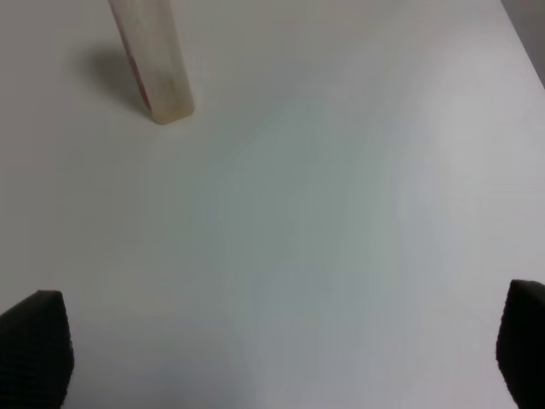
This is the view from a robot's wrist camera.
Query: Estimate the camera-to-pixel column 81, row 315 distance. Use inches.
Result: 15.8
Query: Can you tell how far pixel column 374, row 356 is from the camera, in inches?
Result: 14.8
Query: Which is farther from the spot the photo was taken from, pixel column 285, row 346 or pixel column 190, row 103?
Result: pixel column 190, row 103
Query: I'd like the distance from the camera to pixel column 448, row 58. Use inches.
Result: 23.0
